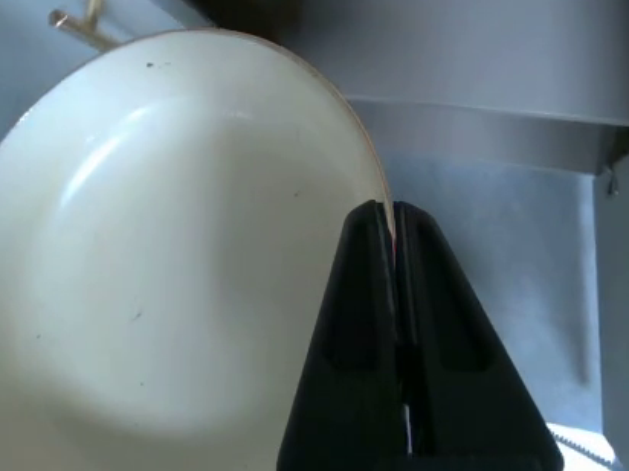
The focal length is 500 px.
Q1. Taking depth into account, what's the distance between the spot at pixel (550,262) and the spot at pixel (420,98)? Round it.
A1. 0.44 m.

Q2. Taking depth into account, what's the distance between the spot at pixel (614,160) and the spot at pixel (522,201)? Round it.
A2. 0.17 m.

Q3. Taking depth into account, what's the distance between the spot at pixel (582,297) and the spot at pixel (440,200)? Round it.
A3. 0.28 m.

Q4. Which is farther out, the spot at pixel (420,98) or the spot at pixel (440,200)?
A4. The spot at pixel (440,200).

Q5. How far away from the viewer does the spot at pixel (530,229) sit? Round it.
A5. 0.81 m.

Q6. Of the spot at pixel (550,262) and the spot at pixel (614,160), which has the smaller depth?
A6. The spot at pixel (614,160).

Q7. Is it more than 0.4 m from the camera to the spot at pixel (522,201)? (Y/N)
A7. Y.

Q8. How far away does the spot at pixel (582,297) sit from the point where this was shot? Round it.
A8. 0.80 m.

